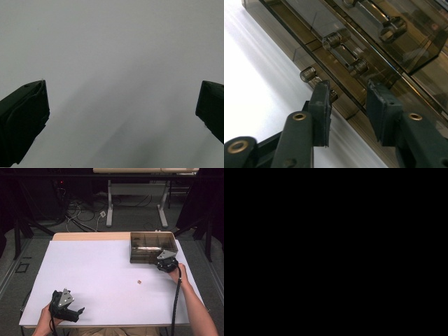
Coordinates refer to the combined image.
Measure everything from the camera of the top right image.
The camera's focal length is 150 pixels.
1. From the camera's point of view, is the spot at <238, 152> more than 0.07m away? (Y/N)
N
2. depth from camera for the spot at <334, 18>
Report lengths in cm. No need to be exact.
10cm
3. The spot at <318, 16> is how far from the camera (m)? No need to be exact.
0.11m
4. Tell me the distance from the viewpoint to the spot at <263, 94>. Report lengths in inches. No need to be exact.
5in
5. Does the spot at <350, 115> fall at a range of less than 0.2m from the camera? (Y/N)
Y
